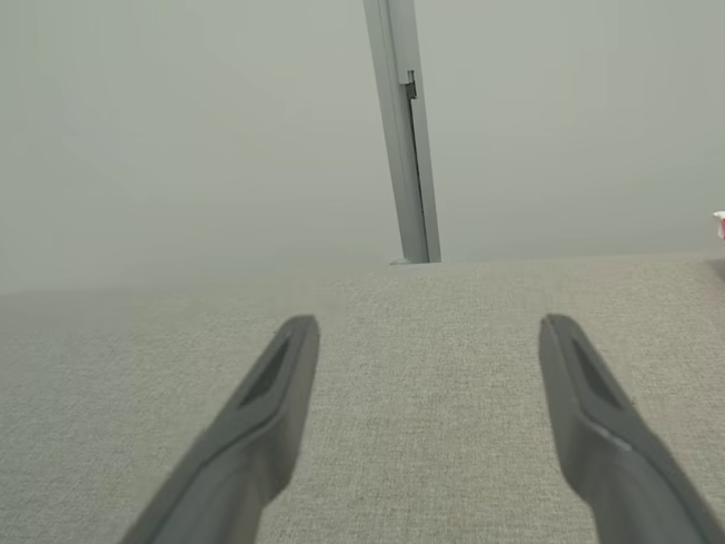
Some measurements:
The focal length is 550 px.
Q1. Tell me the distance from the camera to point <61, 358>. Measure in centimeters. Round it. Tell me briefly.
A1. Maybe 42 centimeters.

Q2. In this picture, how far from the camera is point <609, 310> in centimeters? Round it. Answer in a sentence.
A2. Its depth is about 35 centimeters.

Q3. Tell me the distance from the camera to point <155, 223>. Measure in centimeters. Round it. Tell me briefly.
A3. Around 90 centimeters.

